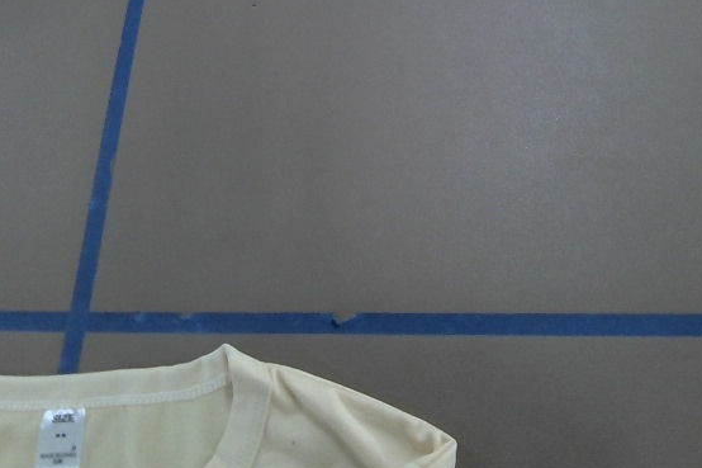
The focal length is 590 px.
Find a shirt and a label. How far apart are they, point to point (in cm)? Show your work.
Shirt: pixel (227, 426), depth ~ 25.5 cm
Label: pixel (61, 436), depth ~ 26.2 cm
Gap across the image ~ 7.7 cm
Depth gap = 26.2 - 25.5 = 0.7 cm
Straight-line distance = sqrt(gap across the image**2 + depth gap**2) = sqrt(7.7**2 + 0.7**2) = 7.7 cm
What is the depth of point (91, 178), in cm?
31.5
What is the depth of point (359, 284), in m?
0.28
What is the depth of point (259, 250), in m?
0.29
